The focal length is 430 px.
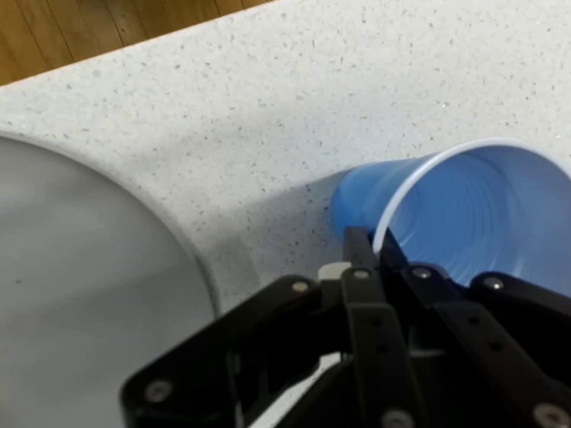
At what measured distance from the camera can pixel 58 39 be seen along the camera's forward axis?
97.3cm

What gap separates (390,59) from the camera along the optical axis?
25.9cm

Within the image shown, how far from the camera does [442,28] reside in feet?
0.85

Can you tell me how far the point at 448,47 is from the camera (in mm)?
263

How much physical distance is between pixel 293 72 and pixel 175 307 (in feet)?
0.54

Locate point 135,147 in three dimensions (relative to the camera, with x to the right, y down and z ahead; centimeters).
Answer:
(-8.6, -3.8, 25.0)

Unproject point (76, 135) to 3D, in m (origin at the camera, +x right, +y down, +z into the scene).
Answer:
(-0.116, -0.044, 0.242)

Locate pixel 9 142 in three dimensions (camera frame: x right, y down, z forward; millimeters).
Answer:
(-143, -37, 226)

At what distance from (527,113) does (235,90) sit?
19.3 cm

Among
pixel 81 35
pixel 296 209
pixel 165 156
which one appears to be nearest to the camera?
pixel 165 156

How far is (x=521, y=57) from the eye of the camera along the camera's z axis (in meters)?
0.27

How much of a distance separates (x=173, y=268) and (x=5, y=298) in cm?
10.0

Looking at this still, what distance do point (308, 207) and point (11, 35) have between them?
0.99 meters

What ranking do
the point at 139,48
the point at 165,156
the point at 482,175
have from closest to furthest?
1. the point at 482,175
2. the point at 139,48
3. the point at 165,156

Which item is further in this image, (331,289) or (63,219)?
(63,219)

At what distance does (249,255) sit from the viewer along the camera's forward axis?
284mm

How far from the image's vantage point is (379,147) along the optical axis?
27.5 cm

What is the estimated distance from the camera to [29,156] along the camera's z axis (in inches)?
9.14

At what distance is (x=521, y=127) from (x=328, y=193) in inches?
5.44

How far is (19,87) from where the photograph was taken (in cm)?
23.0

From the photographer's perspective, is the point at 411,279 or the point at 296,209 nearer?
the point at 411,279

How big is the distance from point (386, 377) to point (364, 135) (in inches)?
8.28

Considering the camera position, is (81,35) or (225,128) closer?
(225,128)
